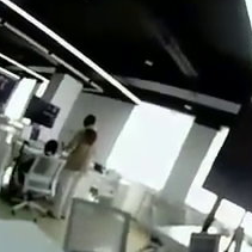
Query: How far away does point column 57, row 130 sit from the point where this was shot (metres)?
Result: 6.225 metres
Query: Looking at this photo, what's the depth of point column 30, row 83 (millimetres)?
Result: 6378 millimetres
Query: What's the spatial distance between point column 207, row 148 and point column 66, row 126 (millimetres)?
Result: 3733 millimetres
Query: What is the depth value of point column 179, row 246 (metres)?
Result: 1.933 metres
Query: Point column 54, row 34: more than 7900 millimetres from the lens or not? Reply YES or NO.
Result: NO
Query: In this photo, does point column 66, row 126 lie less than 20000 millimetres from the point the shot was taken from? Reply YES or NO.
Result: YES
